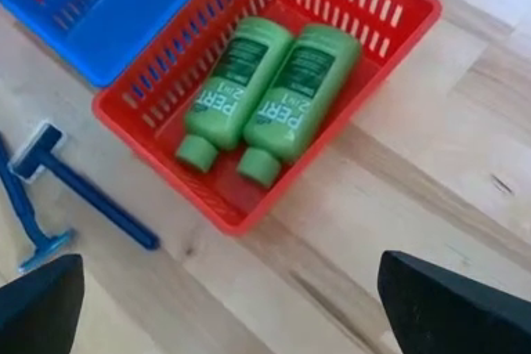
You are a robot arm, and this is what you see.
What is the true length of the bright green bottle near <327, 51>, not its size in pixels? Answer in a sentence.

Measured end to end, the bright green bottle near <327, 51> is approximately 96 mm.

How wide is the bright green bottle near <327, 51>, so I know how far to open the claw? Answer in a sentence.

The span of the bright green bottle near <327, 51> from edge to edge is 33 mm.

Say which is nearer to the lens: the blue tray or the bright green bottle near <327, 51>. Answer in a sentence.

In the comparison between the blue tray and the bright green bottle near <327, 51>, the closer to the camera is the bright green bottle.

